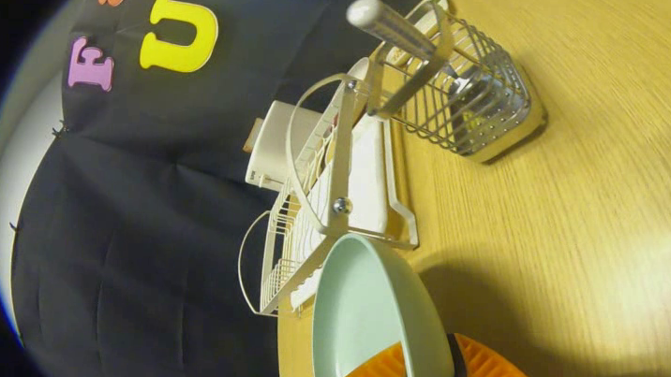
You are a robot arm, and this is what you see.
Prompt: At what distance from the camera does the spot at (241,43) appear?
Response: 77.0 cm.

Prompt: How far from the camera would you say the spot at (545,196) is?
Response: 14.5 cm.

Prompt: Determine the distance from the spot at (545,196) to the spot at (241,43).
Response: 89.4 cm.

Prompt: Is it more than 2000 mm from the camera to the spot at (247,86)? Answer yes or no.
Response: No.

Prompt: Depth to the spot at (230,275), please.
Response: 102.1 cm.

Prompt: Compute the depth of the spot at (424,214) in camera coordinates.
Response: 26.6 cm.

